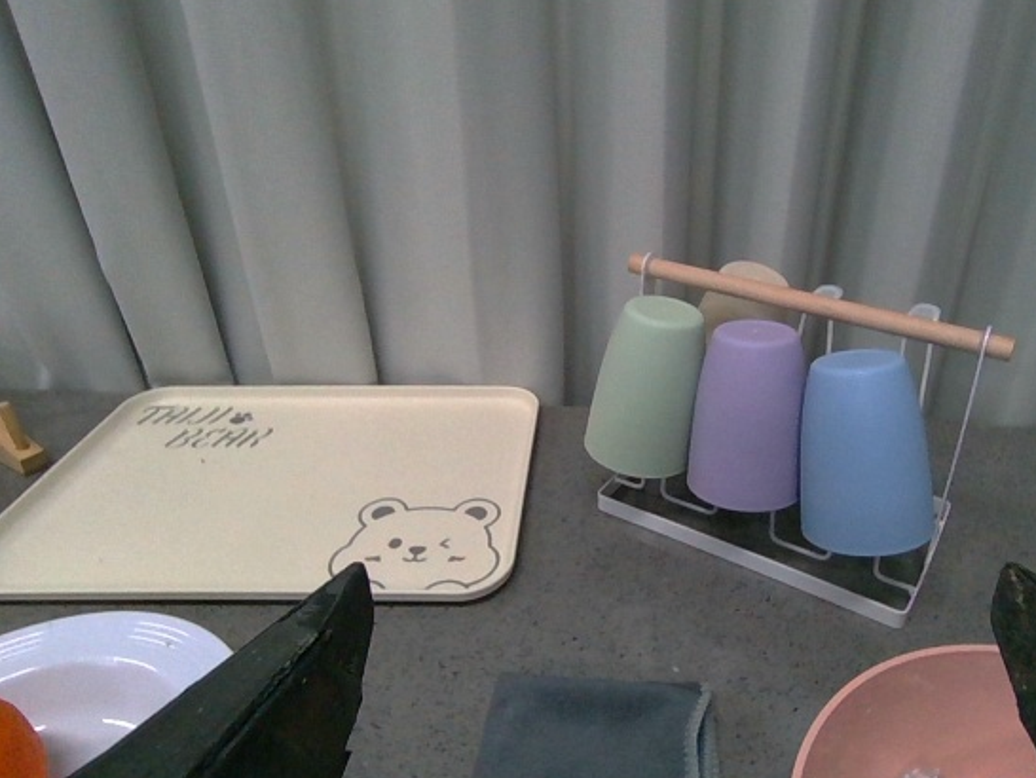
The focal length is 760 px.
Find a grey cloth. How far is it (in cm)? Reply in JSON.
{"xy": [598, 769], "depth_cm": 37.5}
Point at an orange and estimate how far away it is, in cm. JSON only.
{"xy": [29, 773], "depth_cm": 35.4}
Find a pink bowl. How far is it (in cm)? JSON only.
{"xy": [936, 706], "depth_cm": 33.3}
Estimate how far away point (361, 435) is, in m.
0.656
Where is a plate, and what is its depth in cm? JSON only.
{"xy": [88, 674], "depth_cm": 41.9}
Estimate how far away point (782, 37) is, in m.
0.571
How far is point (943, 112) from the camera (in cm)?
57.7
